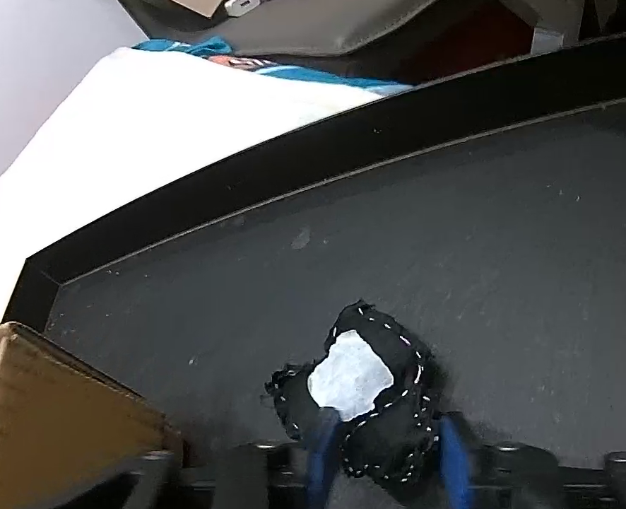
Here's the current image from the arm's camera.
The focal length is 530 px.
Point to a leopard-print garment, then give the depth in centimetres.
I can't see the leopard-print garment here.
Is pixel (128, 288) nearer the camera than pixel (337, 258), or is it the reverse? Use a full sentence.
Of pixel (128, 288) and pixel (337, 258), nearest the camera position is pixel (337, 258).
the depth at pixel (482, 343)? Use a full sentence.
The depth at pixel (482, 343) is 17.4 cm.
